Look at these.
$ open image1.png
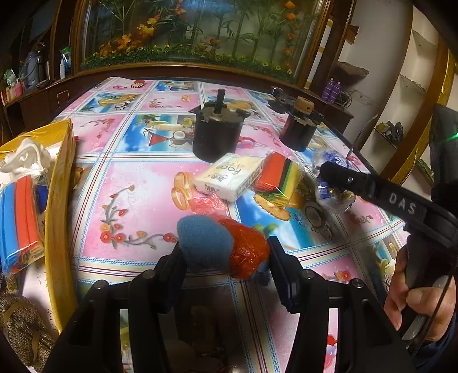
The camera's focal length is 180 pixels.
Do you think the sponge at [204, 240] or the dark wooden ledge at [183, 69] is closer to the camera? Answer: The sponge is closer.
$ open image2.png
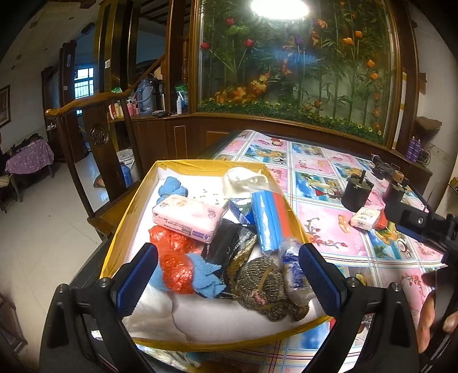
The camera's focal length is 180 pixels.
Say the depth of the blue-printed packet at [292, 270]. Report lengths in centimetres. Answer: Roughly 13.8 cm from the viewpoint.
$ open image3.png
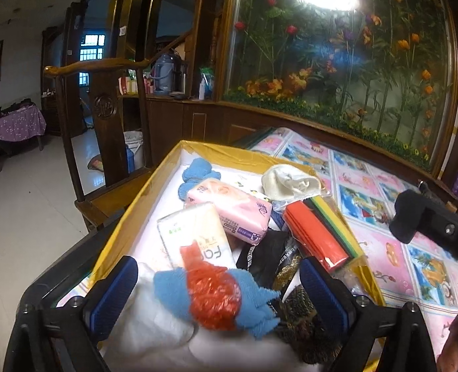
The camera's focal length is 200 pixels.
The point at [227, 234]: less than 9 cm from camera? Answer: No.
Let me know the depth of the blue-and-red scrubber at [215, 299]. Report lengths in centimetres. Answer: Around 9.3 cm.
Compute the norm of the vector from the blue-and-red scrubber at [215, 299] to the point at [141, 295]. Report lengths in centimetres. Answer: The distance is about 5.2 cm.
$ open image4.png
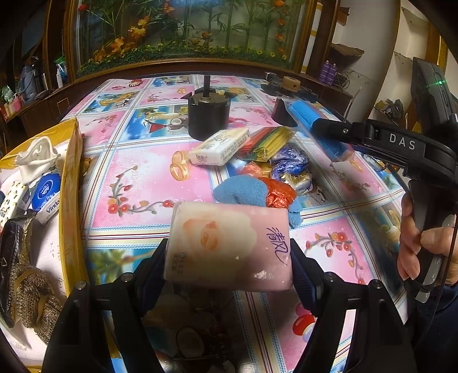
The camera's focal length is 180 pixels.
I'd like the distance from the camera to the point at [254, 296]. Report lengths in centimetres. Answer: It's 11.8 cm away.
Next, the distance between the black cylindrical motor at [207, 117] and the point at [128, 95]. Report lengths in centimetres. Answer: Roughly 32.5 cm in a straight line.
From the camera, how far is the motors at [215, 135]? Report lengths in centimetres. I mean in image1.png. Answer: 19.4 cm from the camera.
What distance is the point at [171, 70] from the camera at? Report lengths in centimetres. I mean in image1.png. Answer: The point at [171, 70] sits about 94.5 cm away.
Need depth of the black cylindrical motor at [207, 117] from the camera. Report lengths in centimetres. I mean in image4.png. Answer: About 21.2 cm.
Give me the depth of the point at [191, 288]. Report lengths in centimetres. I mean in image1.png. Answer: 11.7 cm from the camera.
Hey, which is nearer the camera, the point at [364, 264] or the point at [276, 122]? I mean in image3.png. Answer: The point at [364, 264] is nearer the lens.
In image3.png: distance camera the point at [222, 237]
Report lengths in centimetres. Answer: Somewhere near 15.6 cm.
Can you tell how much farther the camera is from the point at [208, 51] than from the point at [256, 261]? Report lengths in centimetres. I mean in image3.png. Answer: My estimate is 128.1 cm.
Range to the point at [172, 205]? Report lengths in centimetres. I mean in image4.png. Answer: About 16.4 cm from the camera.
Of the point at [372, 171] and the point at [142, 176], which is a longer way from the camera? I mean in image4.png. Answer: The point at [372, 171], by depth.
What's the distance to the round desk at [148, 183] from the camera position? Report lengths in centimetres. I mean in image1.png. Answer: Close to 17.7 cm.
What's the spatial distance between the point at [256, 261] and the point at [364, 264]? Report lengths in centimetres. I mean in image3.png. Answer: They're about 11.1 cm apart.
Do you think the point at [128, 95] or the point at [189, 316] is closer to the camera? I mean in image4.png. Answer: The closer one is the point at [189, 316].
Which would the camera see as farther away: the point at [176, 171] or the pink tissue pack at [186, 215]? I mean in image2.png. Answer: The point at [176, 171] is further.
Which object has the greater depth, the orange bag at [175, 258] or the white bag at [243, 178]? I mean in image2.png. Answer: The white bag is farther.
